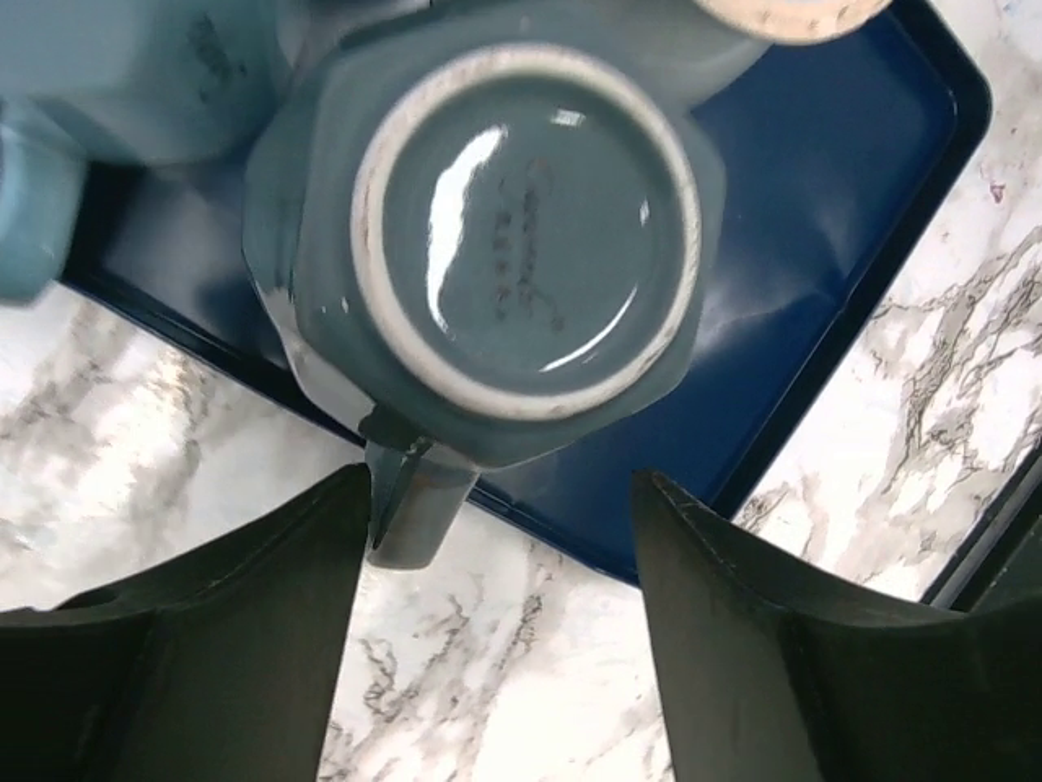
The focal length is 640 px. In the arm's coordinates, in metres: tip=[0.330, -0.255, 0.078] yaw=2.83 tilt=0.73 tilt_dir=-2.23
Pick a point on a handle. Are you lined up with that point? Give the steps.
Handle: pixel (412, 502)
Spot straight below the gripper: (452, 423)
Offset right in the picture ≈ -0.022 m
Offset up in the picture ≈ 0.002 m
Picture right, in the arm's axes = (cos(yaw), sin(yaw)) = (cos(2.83), sin(2.83)) = (-0.952, 0.307)
Picture up, in the arm's axes = (-sin(yaw), cos(yaw)) = (-0.307, -0.952)
Move = offset right × picture right + offset up × picture up = -0.022 × (-0.952, 0.307) + 0.002 × (-0.307, -0.952) = (0.020, -0.009) m
New position = tip + move = (0.330, -0.255) + (0.020, -0.009) = (0.350, -0.264) m
Distance to move = √(0.020² + (-0.009)²) = 0.022 m
Lined up (within 0.02 m)? 0.022 ≥ 0.02, so no
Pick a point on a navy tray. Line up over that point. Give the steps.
Navy tray: pixel (813, 328)
Spot straight below the gripper: (452, 423)
Offset right in the picture ≈ 0.133 m
Offset up in the picture ≈ 0.027 m
Picture right, in the arm's axes = (cos(yaw), sin(yaw)) = (cos(2.83), sin(2.83)) = (-0.952, 0.307)
Picture up, in the arm's axes = (-sin(yaw), cos(yaw)) = (-0.307, -0.952)
Move = offset right × picture right + offset up × picture up = 0.133 × (-0.952, 0.307) + 0.027 × (-0.307, -0.952) = (-0.135, 0.015) m
New position = tip + move = (0.330, -0.255) + (-0.135, 0.015) = (0.195, -0.240) m
Distance to move = √((-0.135)² + 0.015²) = 0.136 m
Lined up to begin with (within 0.02 m)? 0.136 ≥ 0.02, so no
